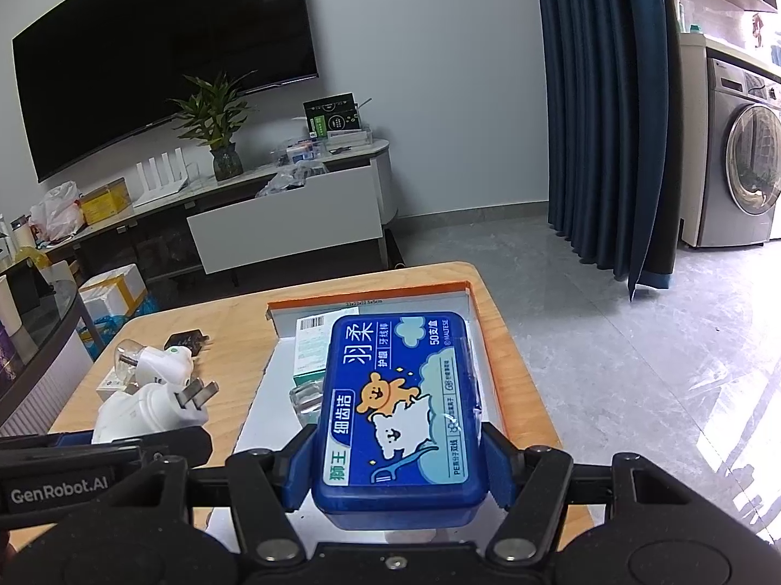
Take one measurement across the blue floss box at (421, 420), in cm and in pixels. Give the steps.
Physical span ≈ 5.1 cm
Endpoints: (318, 424), (480, 418)
Span in the image = √((480 − 318)² + (424 − 418)²) = 162 px
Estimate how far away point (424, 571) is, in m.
0.053
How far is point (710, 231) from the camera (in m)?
1.234
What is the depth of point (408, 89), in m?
1.345
